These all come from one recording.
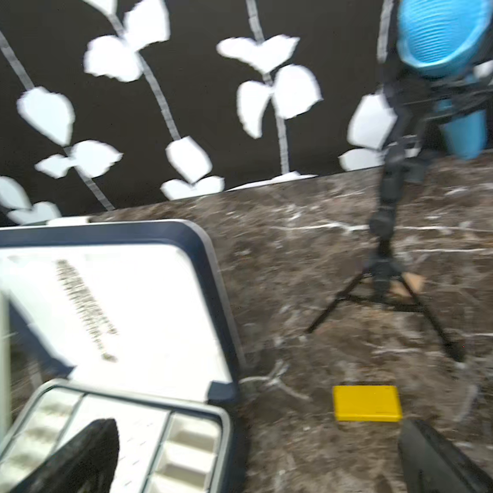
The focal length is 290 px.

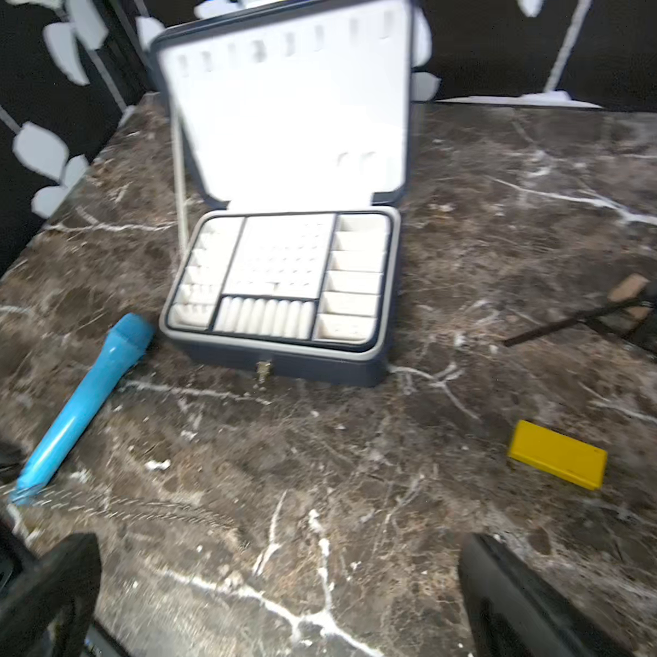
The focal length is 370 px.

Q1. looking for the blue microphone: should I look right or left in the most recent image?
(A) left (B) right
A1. A

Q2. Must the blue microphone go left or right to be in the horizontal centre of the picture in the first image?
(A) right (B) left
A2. B

